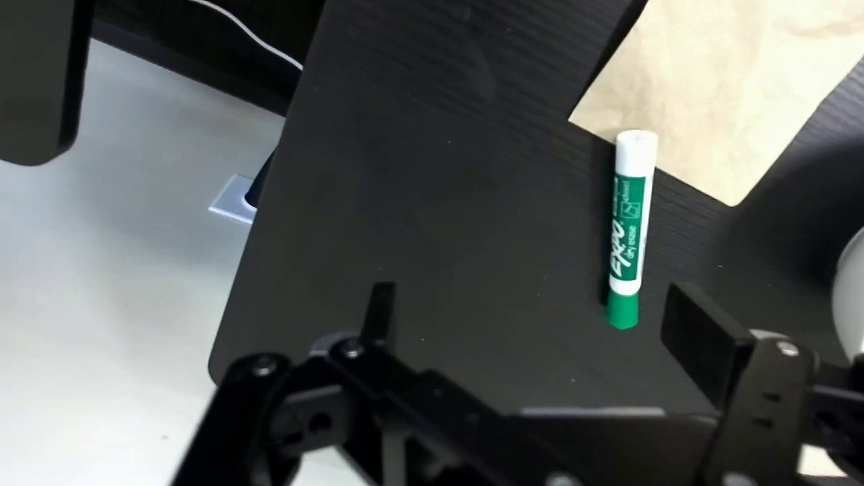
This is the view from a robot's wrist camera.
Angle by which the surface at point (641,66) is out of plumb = 85°
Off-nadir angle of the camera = 33°
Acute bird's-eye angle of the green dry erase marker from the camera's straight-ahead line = 4°
